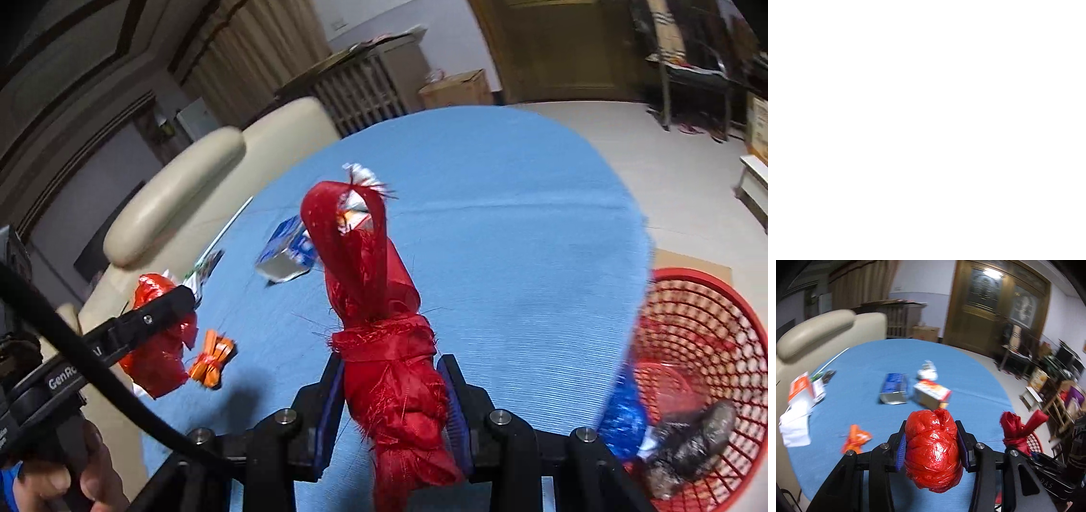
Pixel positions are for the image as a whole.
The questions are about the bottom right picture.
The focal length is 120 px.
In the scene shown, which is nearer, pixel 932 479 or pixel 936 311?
pixel 932 479

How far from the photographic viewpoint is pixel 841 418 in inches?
9.11

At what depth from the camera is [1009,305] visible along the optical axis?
152.5cm

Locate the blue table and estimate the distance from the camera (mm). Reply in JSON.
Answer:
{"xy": [969, 368], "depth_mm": 499}

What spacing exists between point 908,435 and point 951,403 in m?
0.243

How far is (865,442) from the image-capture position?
19.8 centimetres

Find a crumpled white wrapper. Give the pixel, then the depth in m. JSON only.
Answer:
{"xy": [927, 371], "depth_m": 0.370}

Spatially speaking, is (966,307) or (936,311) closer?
(966,307)

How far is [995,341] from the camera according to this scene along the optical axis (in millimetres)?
2152

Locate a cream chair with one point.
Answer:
[824, 328]

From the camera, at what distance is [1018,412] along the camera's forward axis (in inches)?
46.74

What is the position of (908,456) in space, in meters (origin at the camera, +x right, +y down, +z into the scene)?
(-0.018, 0.050, 0.084)

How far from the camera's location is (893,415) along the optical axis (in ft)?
0.889

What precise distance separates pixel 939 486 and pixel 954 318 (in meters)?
2.650

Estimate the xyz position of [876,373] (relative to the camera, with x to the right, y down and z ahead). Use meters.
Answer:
(-0.190, -0.068, 0.385)

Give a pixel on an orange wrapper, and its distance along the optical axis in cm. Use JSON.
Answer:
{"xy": [855, 438], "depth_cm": 18.6}

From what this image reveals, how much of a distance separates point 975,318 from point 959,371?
2.247 m

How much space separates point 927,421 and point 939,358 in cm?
47.4

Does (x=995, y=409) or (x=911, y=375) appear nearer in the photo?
(x=995, y=409)

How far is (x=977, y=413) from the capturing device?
1.019 ft

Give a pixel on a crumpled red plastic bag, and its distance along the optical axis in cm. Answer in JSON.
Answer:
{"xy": [933, 450], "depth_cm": 8.0}

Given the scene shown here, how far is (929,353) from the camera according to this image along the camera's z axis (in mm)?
559
